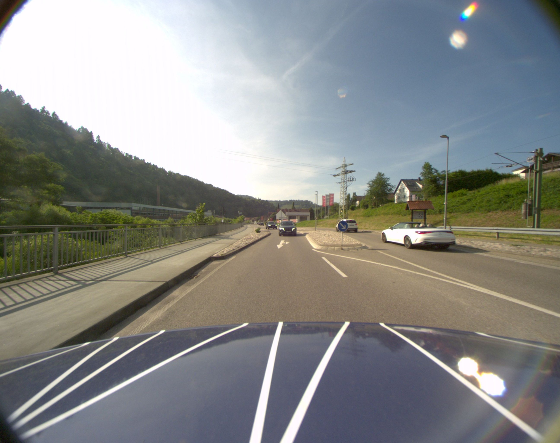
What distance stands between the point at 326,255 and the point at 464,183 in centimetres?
6185

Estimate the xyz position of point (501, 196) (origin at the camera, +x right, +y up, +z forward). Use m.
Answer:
(31.72, 3.91, 28.26)

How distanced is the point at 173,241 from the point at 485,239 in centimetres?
1998

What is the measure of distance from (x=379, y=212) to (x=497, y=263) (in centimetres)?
6068

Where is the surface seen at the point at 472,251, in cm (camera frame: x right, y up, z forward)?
(887, -130, 913)

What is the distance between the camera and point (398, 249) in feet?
33.7

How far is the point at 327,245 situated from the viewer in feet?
37.7

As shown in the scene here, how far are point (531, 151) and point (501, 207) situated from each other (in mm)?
11441

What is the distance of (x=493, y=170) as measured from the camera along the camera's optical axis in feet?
168

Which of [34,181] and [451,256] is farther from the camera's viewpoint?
[34,181]

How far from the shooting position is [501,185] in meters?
29.1

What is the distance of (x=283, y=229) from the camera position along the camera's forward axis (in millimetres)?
20561

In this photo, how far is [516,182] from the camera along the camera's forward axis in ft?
92.2

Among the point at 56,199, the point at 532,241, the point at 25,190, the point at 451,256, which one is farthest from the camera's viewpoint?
the point at 56,199

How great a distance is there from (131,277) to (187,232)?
7.94 meters

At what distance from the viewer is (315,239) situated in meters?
14.7

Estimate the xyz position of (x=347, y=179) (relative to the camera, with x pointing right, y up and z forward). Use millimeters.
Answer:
(13530, 8937, 40032)

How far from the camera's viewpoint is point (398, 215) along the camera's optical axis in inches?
1995

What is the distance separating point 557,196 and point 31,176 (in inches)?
4067

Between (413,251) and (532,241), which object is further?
(532,241)

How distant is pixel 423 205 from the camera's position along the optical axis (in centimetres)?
2093

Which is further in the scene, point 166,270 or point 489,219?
point 489,219

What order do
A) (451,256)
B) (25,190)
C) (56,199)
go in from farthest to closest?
(56,199) → (25,190) → (451,256)
